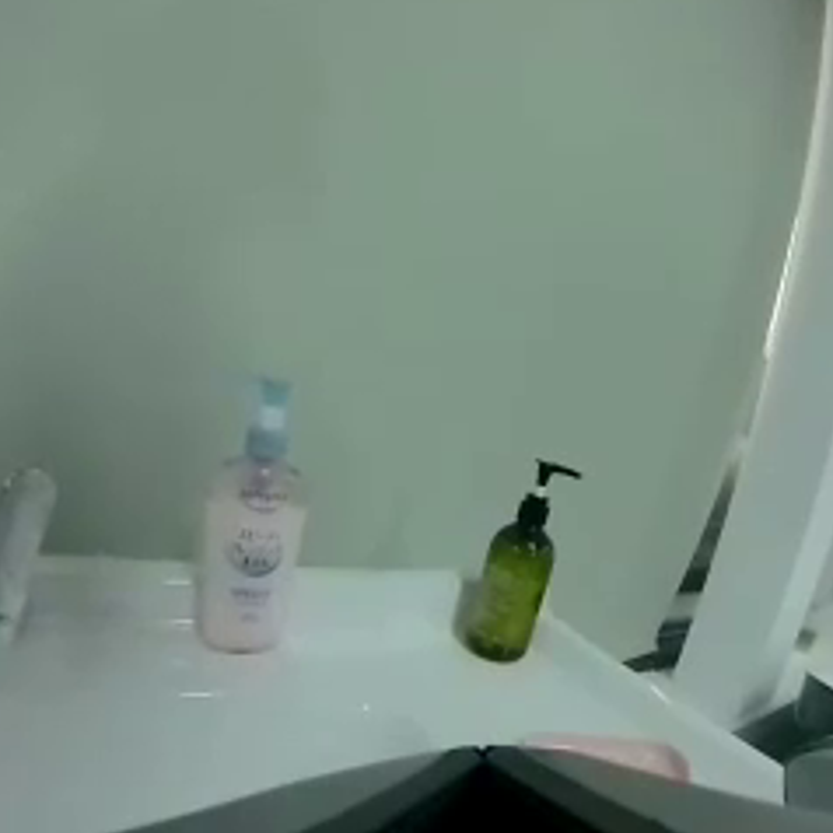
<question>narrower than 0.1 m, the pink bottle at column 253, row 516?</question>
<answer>yes</answer>
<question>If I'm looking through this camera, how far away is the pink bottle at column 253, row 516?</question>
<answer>Roughly 32.7 cm from the viewpoint.</answer>
